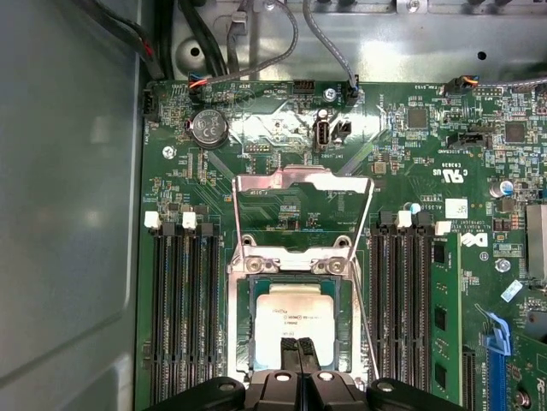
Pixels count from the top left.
What is the depth value of the spot at (305,96)? Roughly is fine.

Approx. 0.20 m.

Given 0.07 m, is the spot at (22,363) nearer the camera than that? Write 1 for yes and 0 for no.

0

the depth at the spot at (438,158)? Roughly is fine.

Approx. 0.20 m.

